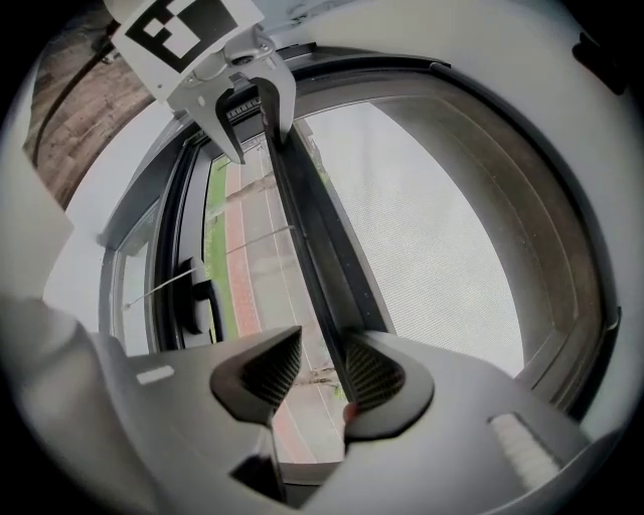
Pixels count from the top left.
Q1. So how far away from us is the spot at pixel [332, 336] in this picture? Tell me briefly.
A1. Its depth is about 0.096 meters.

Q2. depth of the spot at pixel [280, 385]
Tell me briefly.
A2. Estimated at 0.069 meters.

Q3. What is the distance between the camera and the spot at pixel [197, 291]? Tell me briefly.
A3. The depth is 0.174 meters.

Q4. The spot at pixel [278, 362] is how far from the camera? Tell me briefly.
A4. 0.068 meters, roughly.

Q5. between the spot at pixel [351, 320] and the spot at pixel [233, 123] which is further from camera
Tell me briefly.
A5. The spot at pixel [233, 123] sits farther back.

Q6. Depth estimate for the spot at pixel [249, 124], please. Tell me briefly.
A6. Depth: 0.282 meters.

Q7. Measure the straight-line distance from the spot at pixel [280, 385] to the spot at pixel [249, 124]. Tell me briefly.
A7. ~0.472 meters

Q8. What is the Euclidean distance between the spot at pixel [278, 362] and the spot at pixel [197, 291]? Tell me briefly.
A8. Looks like 0.188 meters.

